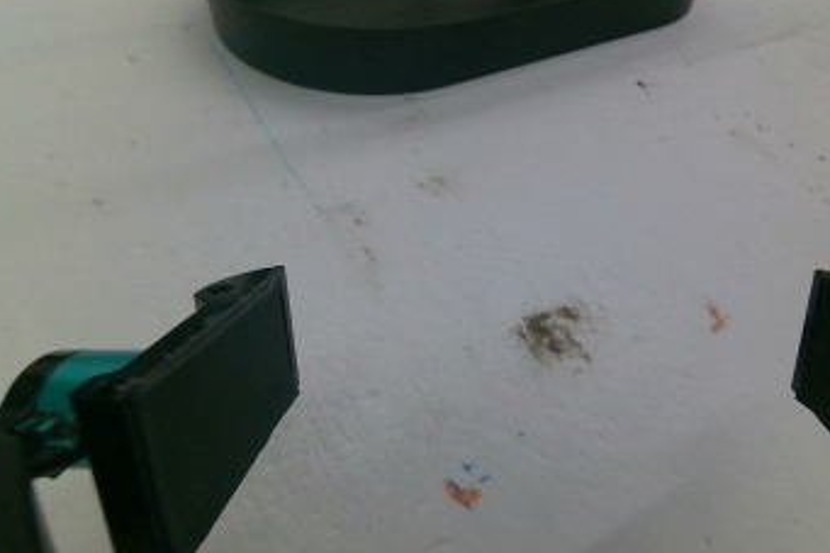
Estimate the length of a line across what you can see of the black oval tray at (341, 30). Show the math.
Real size ~ 20.5 cm
Edges: (220, 31), (634, 31)
Apparent size = 634 - 220 = 414 px
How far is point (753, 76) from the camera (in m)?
0.278
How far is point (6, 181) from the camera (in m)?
0.170
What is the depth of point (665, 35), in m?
0.297
